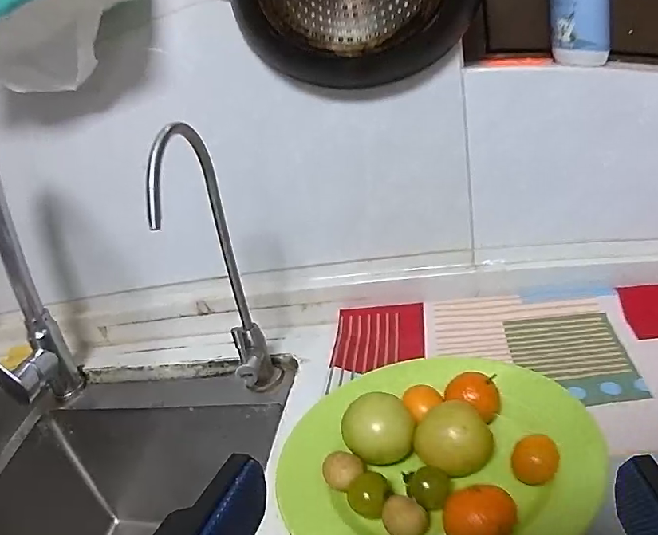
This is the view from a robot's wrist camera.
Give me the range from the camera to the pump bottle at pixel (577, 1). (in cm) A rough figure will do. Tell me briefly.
The camera is 38 cm from the pump bottle at pixel (577, 1).
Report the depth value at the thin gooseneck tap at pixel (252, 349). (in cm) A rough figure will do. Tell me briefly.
Its depth is about 46 cm.
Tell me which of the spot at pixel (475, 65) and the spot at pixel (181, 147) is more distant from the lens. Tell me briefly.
It would be the spot at pixel (181, 147).
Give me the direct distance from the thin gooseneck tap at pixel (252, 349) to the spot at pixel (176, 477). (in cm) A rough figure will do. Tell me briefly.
About 14 cm, straight-line.
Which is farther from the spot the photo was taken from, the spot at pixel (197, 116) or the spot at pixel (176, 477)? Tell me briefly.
Probably the spot at pixel (197, 116).
